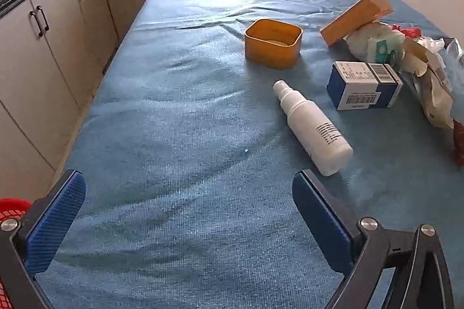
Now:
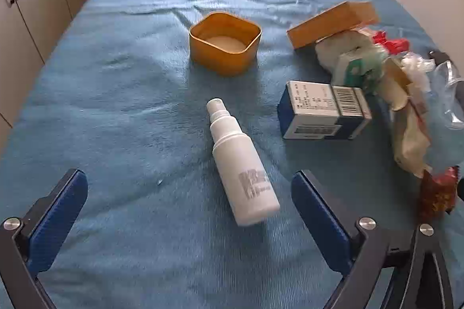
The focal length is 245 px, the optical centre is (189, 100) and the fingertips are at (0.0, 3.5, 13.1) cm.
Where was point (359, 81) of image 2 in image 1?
[387, 59]
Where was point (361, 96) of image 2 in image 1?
[391, 69]
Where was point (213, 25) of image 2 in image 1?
[260, 30]
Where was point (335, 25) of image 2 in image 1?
[359, 18]
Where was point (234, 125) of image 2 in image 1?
[301, 96]
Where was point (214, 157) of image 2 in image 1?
[289, 123]
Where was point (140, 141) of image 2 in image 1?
[219, 122]
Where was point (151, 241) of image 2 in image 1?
[248, 203]
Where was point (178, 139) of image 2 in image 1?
[253, 117]
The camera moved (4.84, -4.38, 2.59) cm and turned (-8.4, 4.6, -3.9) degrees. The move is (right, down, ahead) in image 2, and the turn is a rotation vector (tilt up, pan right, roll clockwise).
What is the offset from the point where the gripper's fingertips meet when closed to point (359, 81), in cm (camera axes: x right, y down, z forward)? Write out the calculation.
Same point in image 1: (387, 59)
Lens distortion: too large to triangulate
Estimated depth ≈ 19.0 cm
Right of the camera ≈ 16.1 cm
Down from the camera ≈ -1.8 cm
Offset = (right, down, depth) - fingertips = (16.1, -1.8, 19.0) - (0.0, 3.5, 13.1) = (16.1, -5.3, 5.9) cm
If I closed now, would that point be between the fingertips? no
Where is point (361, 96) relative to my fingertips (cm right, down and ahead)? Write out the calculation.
Same point in image 1: (391, 69)
Lens distortion: too large to triangulate
Estimated depth ≈ 17.5 cm
Right of the camera ≈ 15.0 cm
Down from the camera ≈ -0.4 cm
Offset = (right, down, depth) - fingertips = (15.0, -0.4, 17.5) - (0.0, 3.5, 13.1) = (15.0, -3.9, 4.4) cm
If I closed now, would that point be between the fingertips? no
